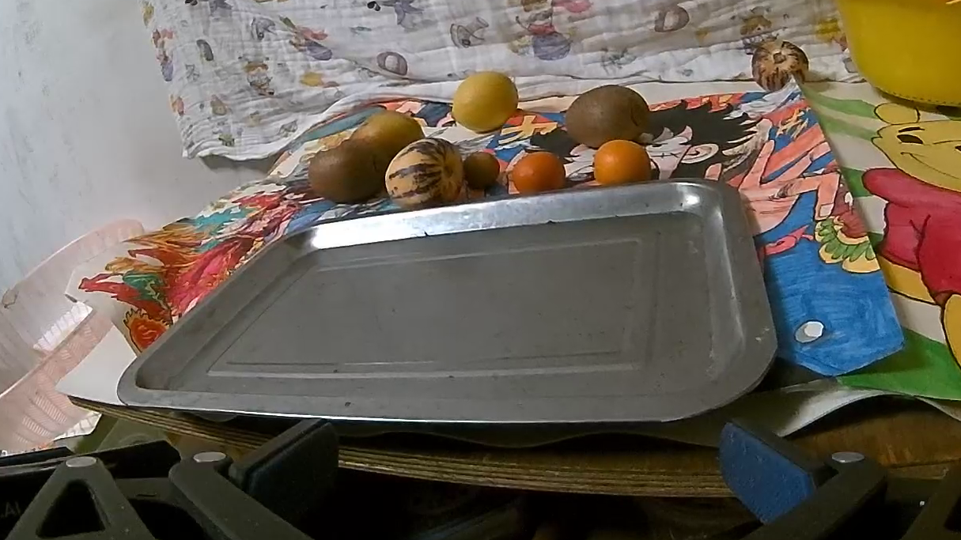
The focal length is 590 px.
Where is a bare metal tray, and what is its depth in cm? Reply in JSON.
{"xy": [459, 305], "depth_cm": 32.8}
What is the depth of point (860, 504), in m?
0.070
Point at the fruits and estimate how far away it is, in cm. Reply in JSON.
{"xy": [423, 172], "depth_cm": 40.3}
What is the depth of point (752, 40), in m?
0.528
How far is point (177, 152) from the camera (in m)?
0.948
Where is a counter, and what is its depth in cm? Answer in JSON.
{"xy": [917, 438], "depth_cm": 17.1}
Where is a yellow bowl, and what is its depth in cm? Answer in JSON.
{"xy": [937, 44], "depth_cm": 31.6}
